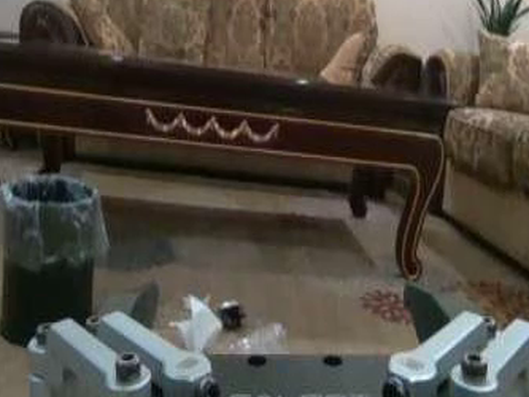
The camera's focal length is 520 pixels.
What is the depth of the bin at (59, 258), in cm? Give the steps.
True size: about 22.3 cm
Edges: (3, 259), (103, 258)
Size in the image = sqrt((103 - 3)^2 + (259 - 258)^2) = 100 px
Distance = focal length * true size / size in the image = 520 * 22.3 / 100 = 116.0 cm
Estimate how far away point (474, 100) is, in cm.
257.6
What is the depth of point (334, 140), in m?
1.771
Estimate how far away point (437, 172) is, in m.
1.810
